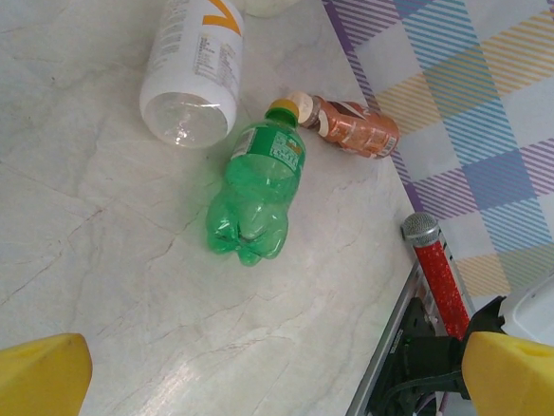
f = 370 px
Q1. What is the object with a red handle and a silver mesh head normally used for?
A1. It looks like a microphone, for picking up sound.

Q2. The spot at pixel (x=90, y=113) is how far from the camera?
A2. 24.5 cm from the camera.

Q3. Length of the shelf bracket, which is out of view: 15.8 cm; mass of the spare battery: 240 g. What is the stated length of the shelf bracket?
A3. 15.8 cm

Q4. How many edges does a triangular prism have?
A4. Nine edges.

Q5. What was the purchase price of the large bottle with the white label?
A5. The photo cannot tell the price.

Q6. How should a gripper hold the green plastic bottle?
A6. Gently around its middle, avoiding crushing it.

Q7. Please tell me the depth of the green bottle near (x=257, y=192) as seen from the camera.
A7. Roughly 26.8 cm from the viewpoint.

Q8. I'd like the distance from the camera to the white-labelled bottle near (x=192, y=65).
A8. It's 23.6 cm away.

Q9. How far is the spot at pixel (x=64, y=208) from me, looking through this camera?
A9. About 21.8 cm.

